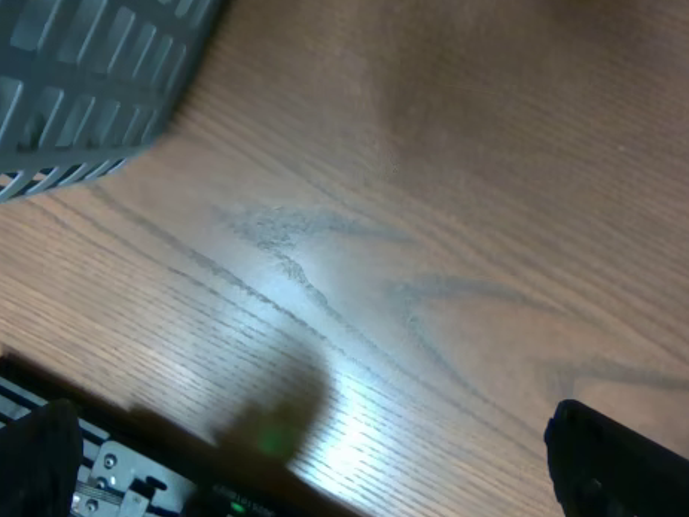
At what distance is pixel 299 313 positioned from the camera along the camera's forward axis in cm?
31.5

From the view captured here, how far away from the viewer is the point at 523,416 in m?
0.319

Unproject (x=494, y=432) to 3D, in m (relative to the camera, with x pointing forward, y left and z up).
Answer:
(0.322, -0.097, -0.114)

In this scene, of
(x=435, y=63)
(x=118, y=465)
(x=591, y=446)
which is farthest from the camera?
(x=118, y=465)

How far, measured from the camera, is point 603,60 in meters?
0.281

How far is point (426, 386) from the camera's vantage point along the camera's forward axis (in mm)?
319

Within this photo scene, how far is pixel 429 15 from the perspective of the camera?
28.1 centimetres

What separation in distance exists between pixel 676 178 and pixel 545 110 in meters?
0.084

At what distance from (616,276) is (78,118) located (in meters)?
0.302

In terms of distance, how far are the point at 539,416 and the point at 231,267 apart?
0.723 feet

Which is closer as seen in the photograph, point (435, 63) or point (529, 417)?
point (435, 63)

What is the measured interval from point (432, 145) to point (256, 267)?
13.3cm

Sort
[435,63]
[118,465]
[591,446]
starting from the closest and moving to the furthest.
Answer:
[591,446]
[435,63]
[118,465]

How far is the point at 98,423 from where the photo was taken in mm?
321

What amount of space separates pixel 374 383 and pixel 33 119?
0.243 metres

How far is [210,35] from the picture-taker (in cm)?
28.7

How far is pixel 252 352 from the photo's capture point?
321 millimetres

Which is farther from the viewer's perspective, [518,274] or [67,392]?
[67,392]

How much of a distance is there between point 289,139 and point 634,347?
247 millimetres

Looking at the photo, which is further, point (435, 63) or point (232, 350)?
point (232, 350)

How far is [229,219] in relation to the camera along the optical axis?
307 mm

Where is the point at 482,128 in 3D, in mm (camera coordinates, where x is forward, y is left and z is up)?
(290, -80, 76)

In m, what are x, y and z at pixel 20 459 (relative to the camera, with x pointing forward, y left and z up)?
(0.075, 0.053, -0.033)
